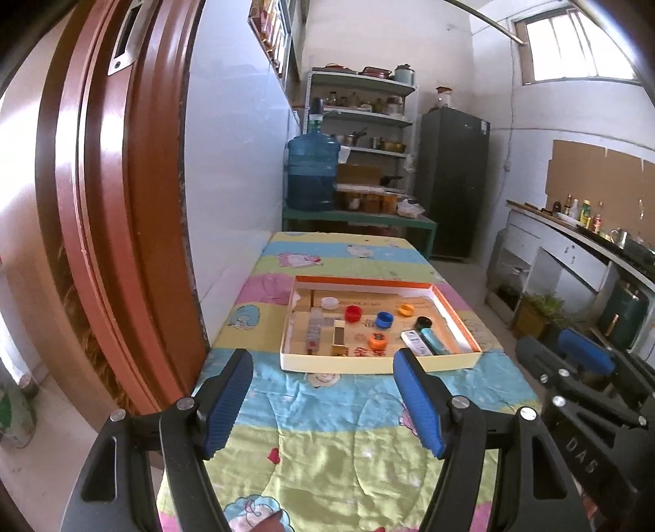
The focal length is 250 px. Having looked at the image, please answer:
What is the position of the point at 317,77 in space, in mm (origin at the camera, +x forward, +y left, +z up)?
(1729, 76, 1934)

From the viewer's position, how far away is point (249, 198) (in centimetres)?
53.6

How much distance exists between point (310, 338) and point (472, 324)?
0.331m

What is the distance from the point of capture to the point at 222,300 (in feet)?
1.301

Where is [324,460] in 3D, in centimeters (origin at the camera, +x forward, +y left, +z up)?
(21.3, 0.1, -17.9)

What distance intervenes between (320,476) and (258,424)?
0.090 metres

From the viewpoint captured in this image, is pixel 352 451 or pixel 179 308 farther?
pixel 179 308

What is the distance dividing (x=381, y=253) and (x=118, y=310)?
696 mm

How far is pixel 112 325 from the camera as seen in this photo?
0.203m

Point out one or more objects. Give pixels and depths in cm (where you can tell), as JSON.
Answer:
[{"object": "teal tube", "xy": [435, 343], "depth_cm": 37.3}, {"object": "clear block", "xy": [315, 332]}, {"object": "dark fridge", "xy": [452, 184], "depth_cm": 195.4}, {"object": "white packet", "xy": [415, 341]}, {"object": "water jug", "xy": [313, 174]}, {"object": "shallow orange-rimmed box tray", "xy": [371, 365], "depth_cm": 31.7}]

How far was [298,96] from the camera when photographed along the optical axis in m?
1.931

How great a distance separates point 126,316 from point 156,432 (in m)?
0.216

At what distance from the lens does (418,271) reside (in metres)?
0.660

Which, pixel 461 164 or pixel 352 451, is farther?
pixel 461 164

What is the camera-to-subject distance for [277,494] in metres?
0.172

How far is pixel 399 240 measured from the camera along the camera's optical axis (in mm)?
909

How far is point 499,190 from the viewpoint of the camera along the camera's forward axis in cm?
186.7
